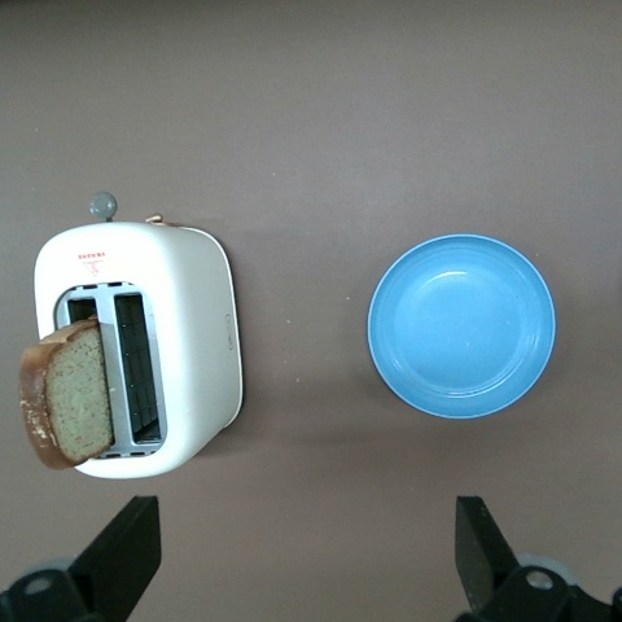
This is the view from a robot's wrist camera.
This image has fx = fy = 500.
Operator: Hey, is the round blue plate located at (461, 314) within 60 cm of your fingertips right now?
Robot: yep
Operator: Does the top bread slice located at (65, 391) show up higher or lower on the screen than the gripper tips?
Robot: higher
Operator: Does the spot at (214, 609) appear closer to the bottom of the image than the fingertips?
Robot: yep
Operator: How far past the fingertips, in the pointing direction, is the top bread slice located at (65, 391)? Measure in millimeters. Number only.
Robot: 207
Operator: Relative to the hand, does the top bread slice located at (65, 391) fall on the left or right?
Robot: left
